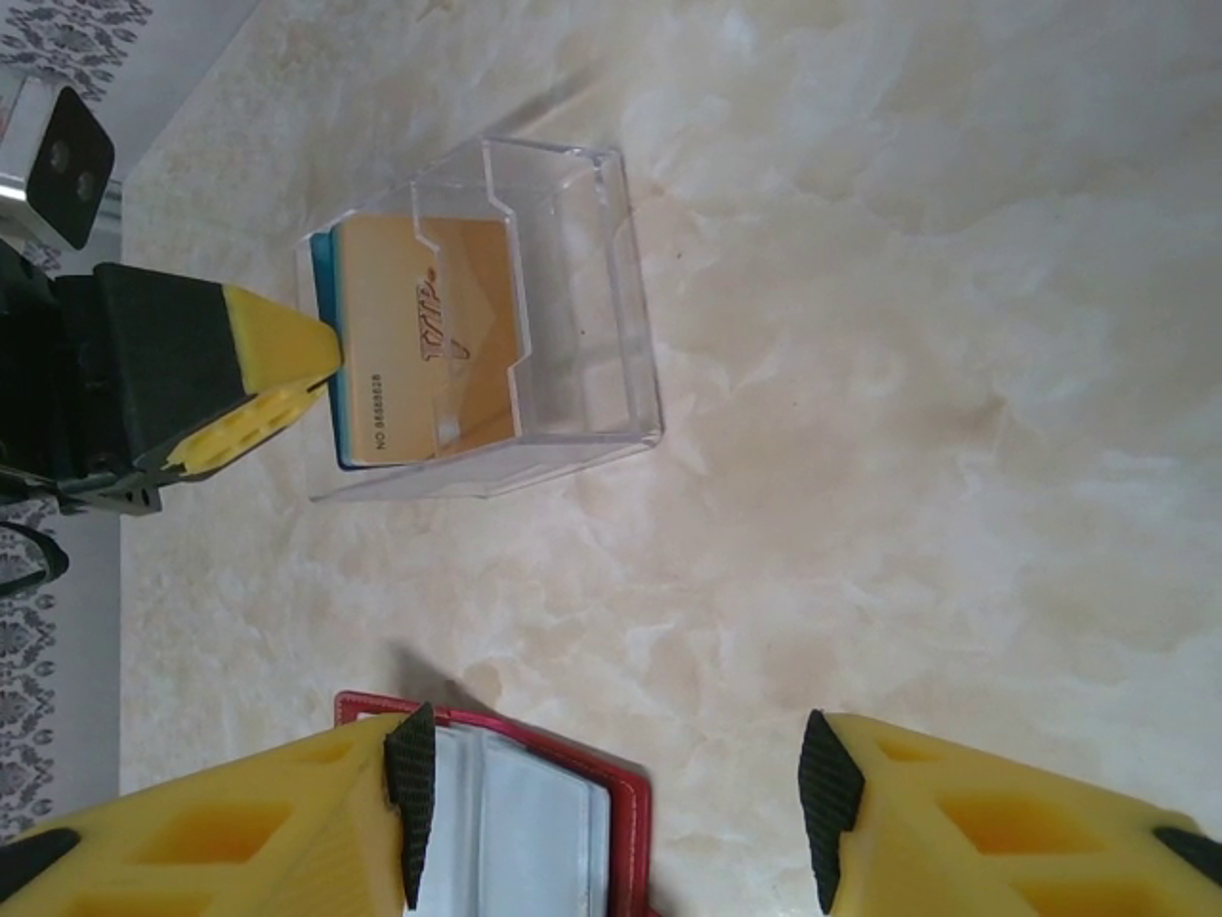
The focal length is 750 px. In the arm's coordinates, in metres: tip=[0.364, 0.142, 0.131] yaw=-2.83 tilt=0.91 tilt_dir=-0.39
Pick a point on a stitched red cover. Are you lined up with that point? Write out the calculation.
Stitched red cover: at (631, 791)
Going straight down, the gripper lands at: (962, 644)
Error right in the image ~ -0.104 m
Error up in the image ~ -0.057 m
Image right, in the arm's axes = (cos(yaw), sin(yaw)) = (cos(-2.83), sin(-2.83)) = (-0.952, -0.307)
Image up, in the arm's axes = (-sin(yaw), cos(yaw)) = (0.307, -0.952)
Move = error right * image right + error up * image up = -0.104 * (-0.952, -0.307) + (-0.057) * (0.307, -0.952) = (0.082, 0.086) m
Goal = tip + move = (0.364, 0.142) + (0.082, 0.086) = (0.446, 0.228) m
Length of the move = sqrt(0.082**2 + 0.086**2) = 0.119 m
Lined up (within 0.02 m)? 0.119 >= 0.02, so no
